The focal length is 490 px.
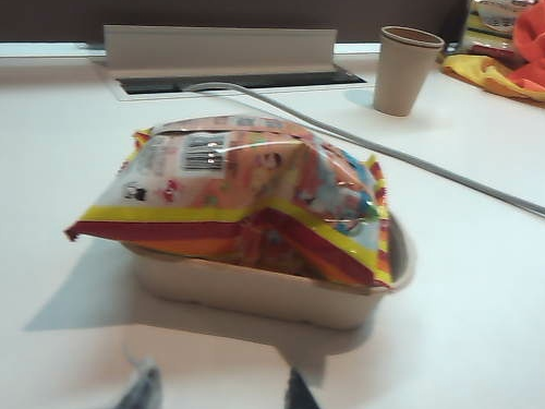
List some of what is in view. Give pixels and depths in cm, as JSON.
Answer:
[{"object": "box", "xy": [261, 291], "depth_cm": 28.4}, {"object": "partition", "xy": [222, 51], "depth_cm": 70.7}]

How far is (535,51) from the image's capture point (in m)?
0.827

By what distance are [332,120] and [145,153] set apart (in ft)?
1.231

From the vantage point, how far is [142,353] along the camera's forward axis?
10.88 inches

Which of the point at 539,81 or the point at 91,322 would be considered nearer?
the point at 91,322

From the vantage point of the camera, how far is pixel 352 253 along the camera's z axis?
9.93 inches

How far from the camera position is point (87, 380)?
0.258 meters

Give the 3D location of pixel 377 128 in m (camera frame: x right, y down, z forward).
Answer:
(0.130, -0.094, 0.608)

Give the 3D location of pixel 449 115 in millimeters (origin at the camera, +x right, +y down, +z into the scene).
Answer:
(247, -125, 688)

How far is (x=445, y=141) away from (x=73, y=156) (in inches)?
16.69

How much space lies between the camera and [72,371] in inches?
10.27

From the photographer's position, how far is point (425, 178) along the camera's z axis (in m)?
0.513

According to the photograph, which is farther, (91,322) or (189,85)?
(189,85)

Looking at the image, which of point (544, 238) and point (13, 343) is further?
point (544, 238)

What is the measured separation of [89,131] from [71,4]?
22.5cm

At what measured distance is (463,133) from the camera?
63.7cm

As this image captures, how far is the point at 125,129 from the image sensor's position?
0.503 meters

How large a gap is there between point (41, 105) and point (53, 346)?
332mm
